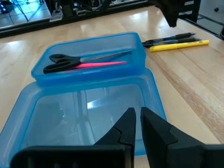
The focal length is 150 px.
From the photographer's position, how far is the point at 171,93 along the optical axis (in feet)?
0.77

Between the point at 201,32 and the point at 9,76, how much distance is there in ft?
1.58

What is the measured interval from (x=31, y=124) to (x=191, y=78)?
0.887ft

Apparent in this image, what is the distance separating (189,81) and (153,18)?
33.4cm

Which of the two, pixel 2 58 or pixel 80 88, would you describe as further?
pixel 2 58

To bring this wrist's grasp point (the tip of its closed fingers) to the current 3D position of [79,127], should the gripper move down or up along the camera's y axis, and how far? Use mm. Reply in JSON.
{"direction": "down", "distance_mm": 42}

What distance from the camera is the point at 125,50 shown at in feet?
1.13

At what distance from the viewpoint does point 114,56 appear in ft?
1.10

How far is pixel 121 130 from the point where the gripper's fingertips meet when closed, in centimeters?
4.1

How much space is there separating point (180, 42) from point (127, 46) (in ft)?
0.41

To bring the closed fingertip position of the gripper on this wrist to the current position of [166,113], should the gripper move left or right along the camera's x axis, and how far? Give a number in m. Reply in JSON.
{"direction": "right", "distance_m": 0.059}

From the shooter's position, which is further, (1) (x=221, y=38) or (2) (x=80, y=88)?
(1) (x=221, y=38)

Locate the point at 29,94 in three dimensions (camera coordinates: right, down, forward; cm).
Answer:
(-14.9, 1.9, 28.3)

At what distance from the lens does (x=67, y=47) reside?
36.5 cm

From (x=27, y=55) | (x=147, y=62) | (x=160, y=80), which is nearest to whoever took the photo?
(x=160, y=80)

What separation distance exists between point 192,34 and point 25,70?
417 mm

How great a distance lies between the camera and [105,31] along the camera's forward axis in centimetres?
48.1

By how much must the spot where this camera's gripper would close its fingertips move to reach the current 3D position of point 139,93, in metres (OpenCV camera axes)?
(0.028, -0.005, 0.138)

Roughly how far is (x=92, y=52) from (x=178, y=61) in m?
0.20

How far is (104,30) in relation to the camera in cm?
48.9

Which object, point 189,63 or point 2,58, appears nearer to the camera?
point 189,63

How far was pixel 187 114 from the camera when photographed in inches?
7.93

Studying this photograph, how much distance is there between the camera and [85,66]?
31.5 centimetres

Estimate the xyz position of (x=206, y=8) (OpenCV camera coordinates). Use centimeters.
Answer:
(160.3, -127.3, 243.1)

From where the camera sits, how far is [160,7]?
13.46 inches

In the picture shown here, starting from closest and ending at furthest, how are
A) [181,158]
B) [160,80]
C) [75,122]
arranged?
[181,158] < [75,122] < [160,80]

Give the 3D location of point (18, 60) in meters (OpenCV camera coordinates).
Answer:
(-0.254, -0.065, 0.424)
